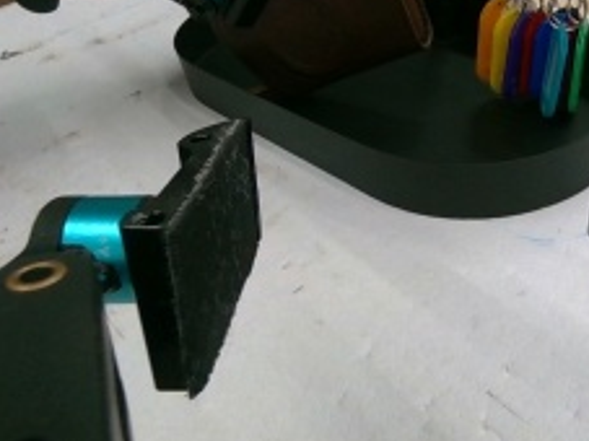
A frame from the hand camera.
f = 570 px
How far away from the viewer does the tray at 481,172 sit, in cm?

21.2 cm

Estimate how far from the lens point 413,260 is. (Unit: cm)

22.2 cm

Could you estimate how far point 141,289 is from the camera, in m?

0.079 m

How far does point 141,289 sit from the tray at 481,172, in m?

0.165 m

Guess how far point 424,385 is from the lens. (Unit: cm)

18.2 cm

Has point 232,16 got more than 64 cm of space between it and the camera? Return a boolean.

false

